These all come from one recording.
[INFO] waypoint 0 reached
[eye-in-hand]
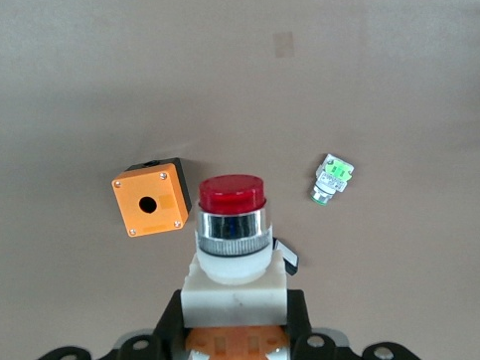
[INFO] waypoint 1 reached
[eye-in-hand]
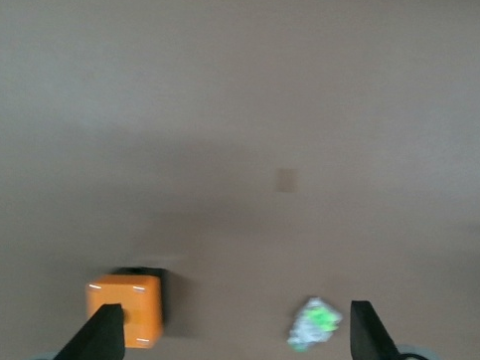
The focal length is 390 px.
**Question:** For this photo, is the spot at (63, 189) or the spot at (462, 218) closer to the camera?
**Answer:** the spot at (462, 218)

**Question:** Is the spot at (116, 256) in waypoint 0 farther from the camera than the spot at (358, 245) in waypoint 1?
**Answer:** yes

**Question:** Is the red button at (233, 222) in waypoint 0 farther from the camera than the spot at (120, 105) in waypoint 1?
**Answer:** no

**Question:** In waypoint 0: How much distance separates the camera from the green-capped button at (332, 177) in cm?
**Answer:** 49.0 cm

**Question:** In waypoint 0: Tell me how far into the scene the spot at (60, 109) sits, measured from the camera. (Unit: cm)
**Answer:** 51.0 cm

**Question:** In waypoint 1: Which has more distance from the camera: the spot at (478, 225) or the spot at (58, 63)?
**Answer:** the spot at (58, 63)

